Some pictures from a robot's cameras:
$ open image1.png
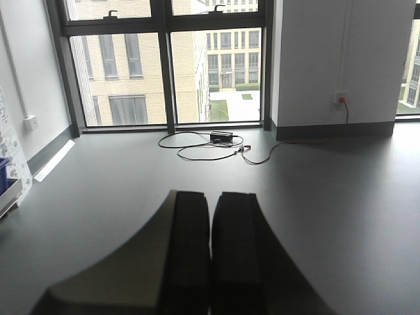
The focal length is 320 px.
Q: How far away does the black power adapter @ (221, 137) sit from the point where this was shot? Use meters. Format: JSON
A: {"value_m": 2.66}
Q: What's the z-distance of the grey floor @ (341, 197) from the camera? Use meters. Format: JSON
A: {"value_m": 1.77}
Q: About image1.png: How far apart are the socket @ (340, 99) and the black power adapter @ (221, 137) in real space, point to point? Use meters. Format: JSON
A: {"value_m": 0.96}
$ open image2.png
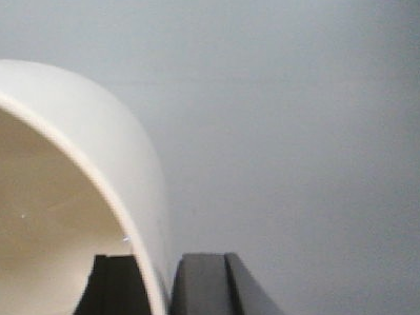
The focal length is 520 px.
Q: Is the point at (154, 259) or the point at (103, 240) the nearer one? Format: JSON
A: {"value": "point at (154, 259)"}
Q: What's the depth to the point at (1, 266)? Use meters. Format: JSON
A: {"value_m": 0.18}
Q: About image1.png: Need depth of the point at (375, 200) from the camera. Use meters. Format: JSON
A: {"value_m": 1.73}
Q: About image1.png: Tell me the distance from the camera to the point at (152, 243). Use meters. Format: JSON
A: {"value_m": 0.09}
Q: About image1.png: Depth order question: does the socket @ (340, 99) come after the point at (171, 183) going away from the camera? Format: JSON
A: {"value": true}
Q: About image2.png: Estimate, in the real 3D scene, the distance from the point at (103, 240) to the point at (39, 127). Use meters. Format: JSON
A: {"value_m": 0.09}
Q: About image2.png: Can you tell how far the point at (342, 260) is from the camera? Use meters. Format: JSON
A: {"value_m": 1.18}
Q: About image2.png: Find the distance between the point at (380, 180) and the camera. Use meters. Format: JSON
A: {"value_m": 1.24}
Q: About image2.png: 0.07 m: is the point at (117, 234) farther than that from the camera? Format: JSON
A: {"value": true}
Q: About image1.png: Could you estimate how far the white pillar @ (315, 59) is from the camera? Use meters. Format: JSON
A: {"value_m": 2.36}
